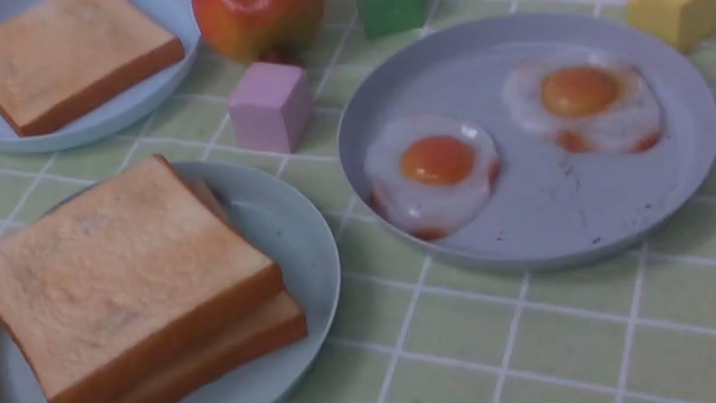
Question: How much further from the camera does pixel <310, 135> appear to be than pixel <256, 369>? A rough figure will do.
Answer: 115mm

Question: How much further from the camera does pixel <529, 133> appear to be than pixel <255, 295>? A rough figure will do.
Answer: 98mm

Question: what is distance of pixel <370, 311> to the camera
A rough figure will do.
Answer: 479mm

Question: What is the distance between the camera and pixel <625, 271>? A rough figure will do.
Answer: 478mm

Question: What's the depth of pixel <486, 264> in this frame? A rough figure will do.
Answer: 474mm

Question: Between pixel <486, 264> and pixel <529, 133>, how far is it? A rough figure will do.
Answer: 101mm

